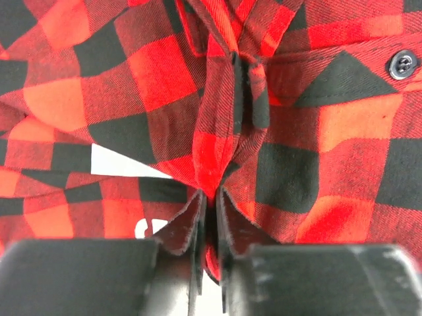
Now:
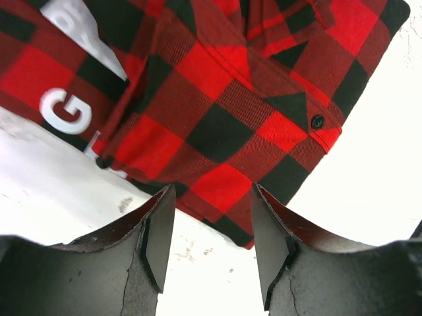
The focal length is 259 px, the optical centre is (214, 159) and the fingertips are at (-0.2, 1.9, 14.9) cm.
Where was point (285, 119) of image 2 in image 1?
[346, 105]
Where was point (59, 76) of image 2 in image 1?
[134, 210]
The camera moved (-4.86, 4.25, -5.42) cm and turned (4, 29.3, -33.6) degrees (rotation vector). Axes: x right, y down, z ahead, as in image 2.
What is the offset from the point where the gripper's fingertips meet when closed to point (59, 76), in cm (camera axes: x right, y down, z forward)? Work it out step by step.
Same point in image 1: (134, 210)
Lens distortion: small
With the camera's turn undone = (134, 210) rotated by (-4, -29.3, 33.6) degrees = (-84, 128)
Parallax in x = -84 − 59 = -143 px
Pixels from centre = -84 − 214 = -298 px
Depth = (focal length × move right − pixels from centre × move ahead) / parallax = (259 × (-4.86) − (-298) × (-5.42)) / (-143) = (-1258.74 − 1615.16) / (-143) = -2873.9 / (-143) = 20.1 cm
Right of the camera ≈ -12.2 cm
Down from the camera ≈ -6.5 cm
Offset = (right, down, depth) − fingertips = (-12.2, -6.5, 20.1) − (-0.2, 1.9, 14.9) = (-12.0, -8.4, 5.2) cm
Would closing now pinch that exact spot? no
